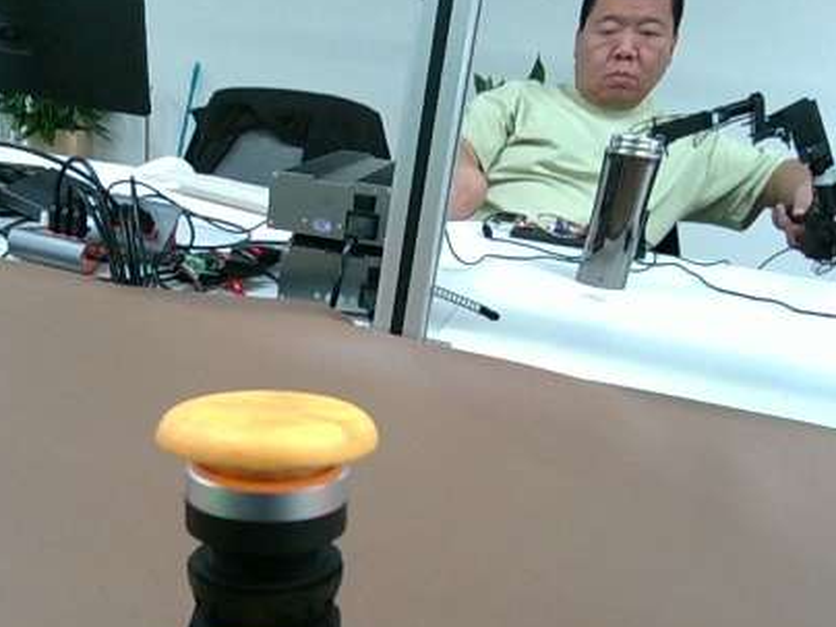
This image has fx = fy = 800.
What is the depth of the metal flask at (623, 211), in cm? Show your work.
Physical size: about 5.7 cm
Edges: (595, 205), (643, 216)
Apparent size = sqrt((643 - 595)^2 + (216 - 205)^2) = 49 px
Distance = focal length * physical size / apparent size = 800 * 5.7 / 49 = 93.1 cm
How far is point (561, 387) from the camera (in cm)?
60.8
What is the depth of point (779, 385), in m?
0.698
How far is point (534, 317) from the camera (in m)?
0.814
